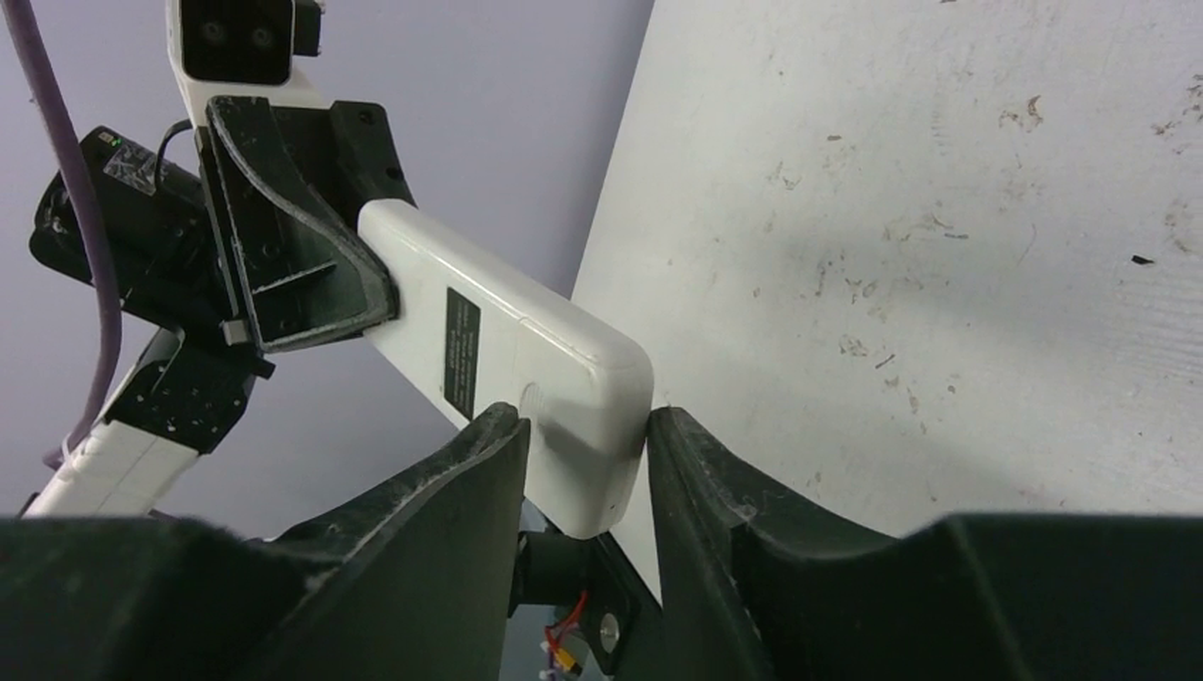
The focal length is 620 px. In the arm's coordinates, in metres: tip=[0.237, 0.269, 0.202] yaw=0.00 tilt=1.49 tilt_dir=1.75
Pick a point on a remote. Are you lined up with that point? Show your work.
Remote: pixel (497, 327)
Going straight down, the gripper lands at: (584, 414)
Gap right in the image: about -0.009 m
Gap up in the image: about 0.024 m
Image right, in the arm's axes = (cos(yaw), sin(yaw)) = (cos(0.00), sin(0.00)) = (1.000, 0.000)
Image up, in the arm's axes = (-sin(yaw), cos(yaw)) = (0.000, 1.000)
Move = gap right * image right + gap up * image up = -0.009 * (1.000, 0.000) + 0.024 * (0.000, 1.000) = (-0.009, 0.024) m
New position = tip + move = (0.237, 0.269) + (-0.009, 0.024) = (0.228, 0.293) m
Distance to move = sqrt((-0.009)^2 + 0.024^2) = 0.026 m
Lined up (within 0.02 m)? 0.026 >= 0.02, so no
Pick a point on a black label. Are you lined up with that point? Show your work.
Black label: pixel (461, 352)
Going straight down, the gripper lands at: (584, 414)
Gap right in the image: about -0.030 m
Gap up in the image: about 0.025 m
Image right, in the arm's axes = (cos(yaw), sin(yaw)) = (cos(0.00), sin(0.00)) = (1.000, 0.000)
Image up, in the arm's axes = (-sin(yaw), cos(yaw)) = (0.000, 1.000)
Move = gap right * image right + gap up * image up = -0.030 * (1.000, 0.000) + 0.025 * (0.000, 1.000) = (-0.030, 0.025) m
New position = tip + move = (0.237, 0.269) + (-0.030, 0.025) = (0.207, 0.294) m
Distance to move = sqrt((-0.030)^2 + 0.025^2) = 0.039 m
Lined up (within 0.02 m)? 0.039 >= 0.02, so no
